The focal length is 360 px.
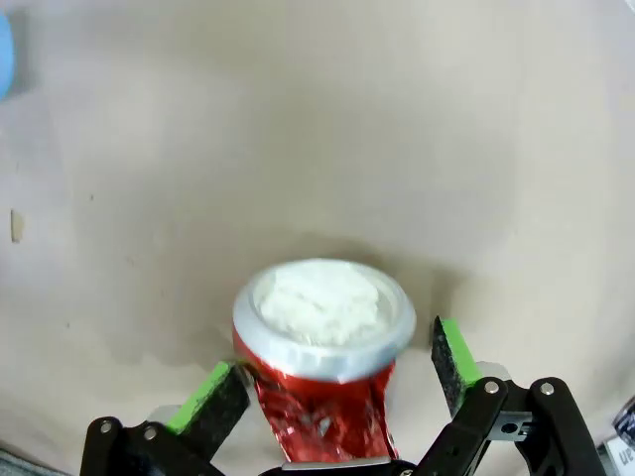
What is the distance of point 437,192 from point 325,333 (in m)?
0.061

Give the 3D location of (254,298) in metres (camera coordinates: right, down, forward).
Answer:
(-0.018, 0.016, 0.103)

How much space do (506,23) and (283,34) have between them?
0.256 feet

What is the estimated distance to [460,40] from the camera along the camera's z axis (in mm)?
97

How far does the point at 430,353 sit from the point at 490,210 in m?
0.067

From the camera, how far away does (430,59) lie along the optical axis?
99 mm

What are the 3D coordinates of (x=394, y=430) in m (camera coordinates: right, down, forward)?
(0.041, 0.099, 0.170)

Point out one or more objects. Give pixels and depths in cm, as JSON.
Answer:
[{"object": "crushed red can", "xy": [319, 328], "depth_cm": 9.8}, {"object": "desk", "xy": [397, 119], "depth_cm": 10.5}]

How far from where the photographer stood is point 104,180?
0.096 metres

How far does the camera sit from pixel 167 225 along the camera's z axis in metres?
0.105

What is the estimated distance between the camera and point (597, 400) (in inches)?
9.13

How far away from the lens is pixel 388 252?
0.405ft

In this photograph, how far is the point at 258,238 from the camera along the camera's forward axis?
4.43 inches

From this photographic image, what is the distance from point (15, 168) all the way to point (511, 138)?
0.172 meters

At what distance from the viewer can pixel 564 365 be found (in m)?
0.184

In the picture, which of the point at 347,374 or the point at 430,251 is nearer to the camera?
the point at 347,374

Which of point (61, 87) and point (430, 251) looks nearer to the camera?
point (61, 87)

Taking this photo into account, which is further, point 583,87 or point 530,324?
point 530,324
